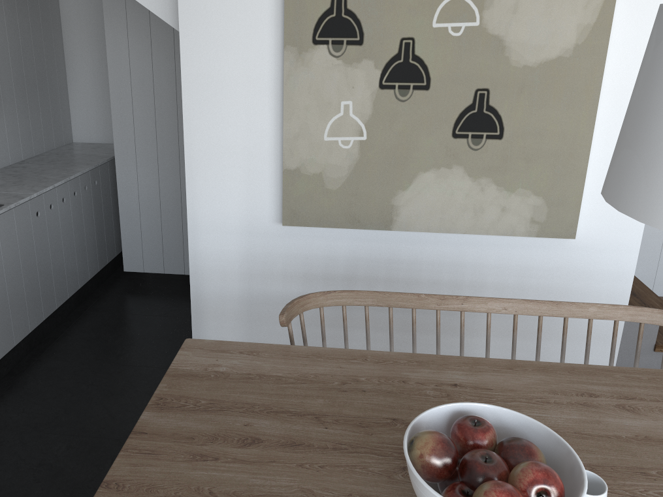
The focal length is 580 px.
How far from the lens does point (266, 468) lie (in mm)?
1251

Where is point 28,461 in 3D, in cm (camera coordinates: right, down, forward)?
(-131, 92, 248)

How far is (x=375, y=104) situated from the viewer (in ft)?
8.00

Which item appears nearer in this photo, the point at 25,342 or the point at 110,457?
the point at 110,457

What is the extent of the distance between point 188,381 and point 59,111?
12.3ft

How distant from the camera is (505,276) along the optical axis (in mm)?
2744

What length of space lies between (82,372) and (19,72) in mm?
2233

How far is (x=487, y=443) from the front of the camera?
3.74 feet

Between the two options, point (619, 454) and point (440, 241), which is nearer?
point (619, 454)

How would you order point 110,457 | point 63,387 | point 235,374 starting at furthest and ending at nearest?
1. point 63,387
2. point 110,457
3. point 235,374

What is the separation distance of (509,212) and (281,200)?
1.02m

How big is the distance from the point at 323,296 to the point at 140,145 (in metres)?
2.43

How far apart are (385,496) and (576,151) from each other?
1811mm

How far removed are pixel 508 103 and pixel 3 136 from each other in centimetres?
326

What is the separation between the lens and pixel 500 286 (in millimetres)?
2761

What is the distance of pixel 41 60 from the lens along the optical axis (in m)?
4.16

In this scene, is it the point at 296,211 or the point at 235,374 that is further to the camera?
the point at 296,211

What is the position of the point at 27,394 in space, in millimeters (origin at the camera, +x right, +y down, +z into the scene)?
(-1552, 751, 2911)

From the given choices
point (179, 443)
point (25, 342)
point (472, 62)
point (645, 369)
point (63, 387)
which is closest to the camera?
point (179, 443)

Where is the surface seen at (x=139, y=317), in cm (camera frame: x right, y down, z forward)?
(-126, 45, 374)

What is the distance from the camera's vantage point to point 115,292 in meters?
4.08

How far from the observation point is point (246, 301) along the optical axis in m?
2.85

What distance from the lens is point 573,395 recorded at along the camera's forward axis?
1.56m
